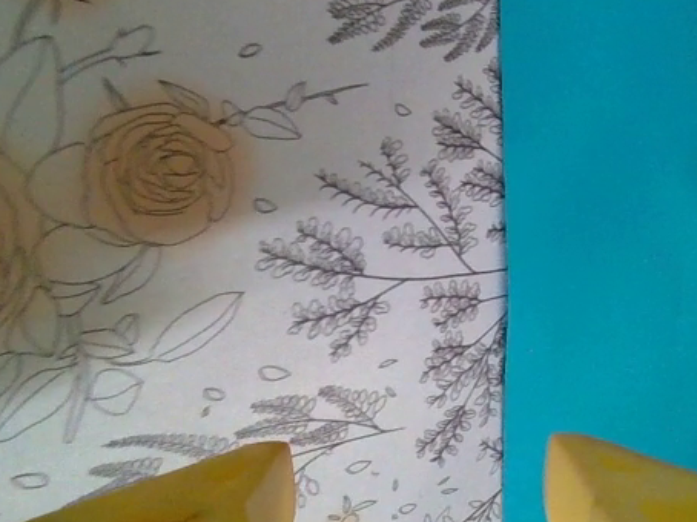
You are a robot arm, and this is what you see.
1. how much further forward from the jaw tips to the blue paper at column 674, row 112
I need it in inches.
4.7
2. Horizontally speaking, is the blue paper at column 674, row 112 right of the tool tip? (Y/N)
Y
